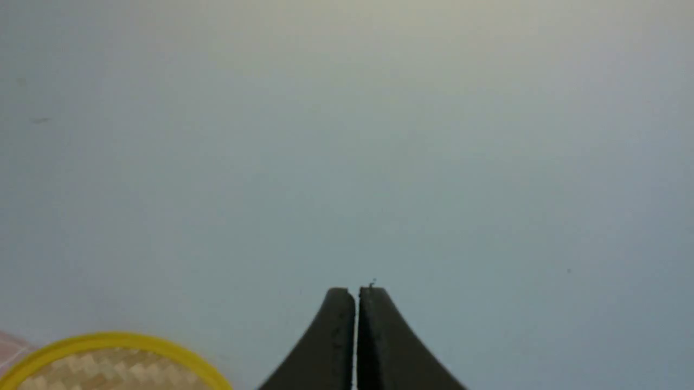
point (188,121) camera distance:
57.0 cm
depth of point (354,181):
58.9 cm
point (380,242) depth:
60.3 cm
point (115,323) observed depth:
60.7 cm
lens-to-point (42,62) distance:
55.4 cm
